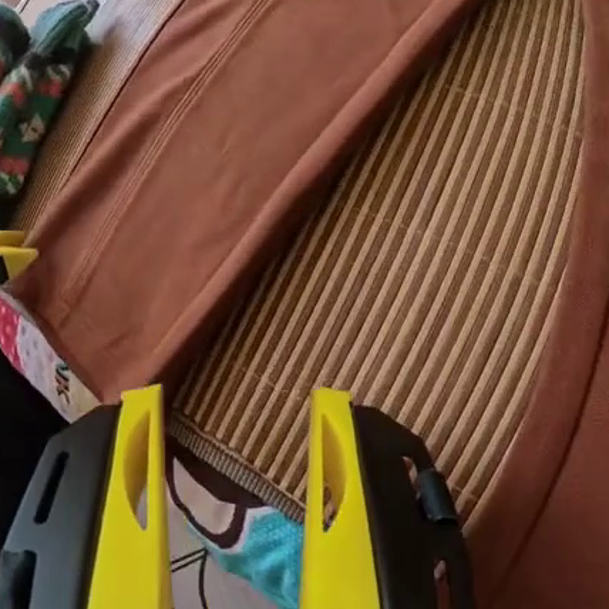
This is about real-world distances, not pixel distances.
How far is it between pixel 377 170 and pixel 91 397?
20.1 cm

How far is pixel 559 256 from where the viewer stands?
0.141 meters

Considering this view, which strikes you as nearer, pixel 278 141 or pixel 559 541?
pixel 559 541

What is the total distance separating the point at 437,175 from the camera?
0.168 metres

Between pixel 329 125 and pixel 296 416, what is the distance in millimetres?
137

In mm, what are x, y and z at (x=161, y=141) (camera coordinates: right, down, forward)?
(-88, -111, 247)

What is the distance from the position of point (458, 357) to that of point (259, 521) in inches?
4.24

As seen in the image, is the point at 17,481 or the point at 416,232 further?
the point at 17,481

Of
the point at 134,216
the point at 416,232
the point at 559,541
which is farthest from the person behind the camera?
the point at 134,216

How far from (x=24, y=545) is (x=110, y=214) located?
236 mm

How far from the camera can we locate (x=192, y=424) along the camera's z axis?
0.180 metres

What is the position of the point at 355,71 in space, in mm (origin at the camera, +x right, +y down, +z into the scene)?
(31, -124, 200)

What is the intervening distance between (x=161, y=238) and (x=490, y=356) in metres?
0.179

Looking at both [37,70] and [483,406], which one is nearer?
[483,406]

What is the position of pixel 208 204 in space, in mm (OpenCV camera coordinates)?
(-50, -56, 214)

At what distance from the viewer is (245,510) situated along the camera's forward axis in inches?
6.31

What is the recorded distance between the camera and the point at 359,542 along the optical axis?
6.8cm

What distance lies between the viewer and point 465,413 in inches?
5.43

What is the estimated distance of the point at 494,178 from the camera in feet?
0.520

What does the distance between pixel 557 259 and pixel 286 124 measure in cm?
14.4

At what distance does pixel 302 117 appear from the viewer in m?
0.205

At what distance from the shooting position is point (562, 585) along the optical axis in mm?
102

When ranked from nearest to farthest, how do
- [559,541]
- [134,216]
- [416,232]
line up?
[559,541] → [416,232] → [134,216]
